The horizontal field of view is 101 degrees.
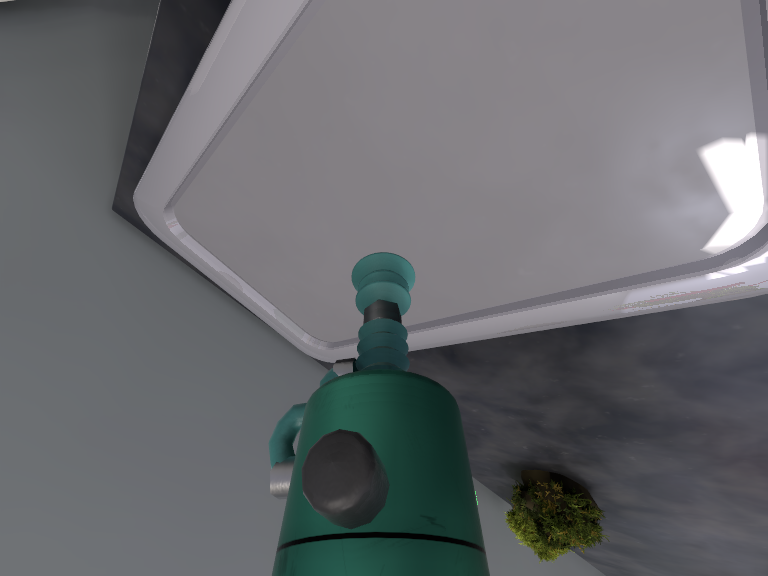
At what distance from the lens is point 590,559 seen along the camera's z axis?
519 mm

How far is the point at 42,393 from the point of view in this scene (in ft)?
0.605

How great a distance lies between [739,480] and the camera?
8.57 inches

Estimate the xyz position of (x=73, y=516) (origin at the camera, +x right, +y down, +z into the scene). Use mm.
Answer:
(-174, 128, 179)

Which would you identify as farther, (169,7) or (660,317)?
(660,317)

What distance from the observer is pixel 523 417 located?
25.0 cm

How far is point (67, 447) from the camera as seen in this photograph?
185 mm

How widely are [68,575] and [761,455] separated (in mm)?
400

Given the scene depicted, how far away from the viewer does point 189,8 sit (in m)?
0.114

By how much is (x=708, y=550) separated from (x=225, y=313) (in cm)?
53.1

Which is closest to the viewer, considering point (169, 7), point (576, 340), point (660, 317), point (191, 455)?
point (169, 7)

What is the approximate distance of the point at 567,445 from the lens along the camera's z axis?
261mm

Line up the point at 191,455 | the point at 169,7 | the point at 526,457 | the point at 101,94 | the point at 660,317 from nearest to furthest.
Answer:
1. the point at 169,7
2. the point at 660,317
3. the point at 191,455
4. the point at 101,94
5. the point at 526,457

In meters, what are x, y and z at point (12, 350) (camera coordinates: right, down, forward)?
(-0.211, 0.036, 0.181)

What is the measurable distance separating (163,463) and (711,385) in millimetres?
325

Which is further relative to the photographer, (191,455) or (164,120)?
(191,455)

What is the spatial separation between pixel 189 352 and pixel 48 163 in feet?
0.519

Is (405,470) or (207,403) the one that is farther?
(207,403)

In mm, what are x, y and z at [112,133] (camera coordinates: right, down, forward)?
(-212, -121, 249)

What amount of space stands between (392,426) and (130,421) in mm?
228

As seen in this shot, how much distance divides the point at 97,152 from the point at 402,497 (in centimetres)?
31.7

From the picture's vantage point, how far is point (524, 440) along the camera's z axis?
279 mm

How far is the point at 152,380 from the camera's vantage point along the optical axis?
22.1 centimetres
